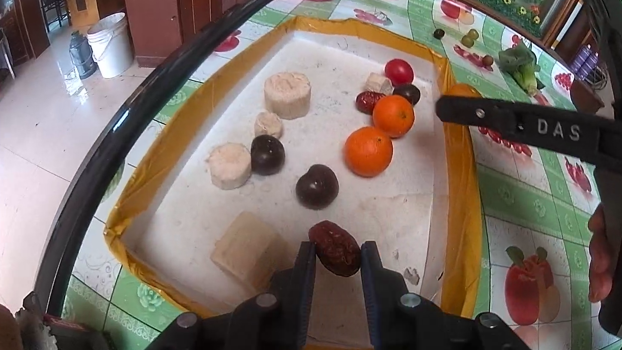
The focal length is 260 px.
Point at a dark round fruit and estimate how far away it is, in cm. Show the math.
Position in the image: (267, 155)
Endpoints: (267, 135), (267, 175)
Size in pixels = 175 - 135 = 40 px
Physical size ≈ 2.6 cm
Depth = focal length · physical size / size in pixels = 260 · 2.6 / 40 = 16.9 cm
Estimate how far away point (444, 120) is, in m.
0.159
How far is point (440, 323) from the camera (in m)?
0.064
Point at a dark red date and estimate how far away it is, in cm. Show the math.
Position in the image: (336, 246)
Endpoints: (321, 221), (352, 275)
Size in pixels = √((352 - 321)² + (275 - 221)²) = 62 px
Physical size ≈ 3.0 cm
Depth = focal length · physical size / size in pixels = 260 · 3.0 / 62 = 12.6 cm
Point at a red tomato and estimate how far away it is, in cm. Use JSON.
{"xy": [396, 70], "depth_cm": 24.9}
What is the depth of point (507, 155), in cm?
25.6
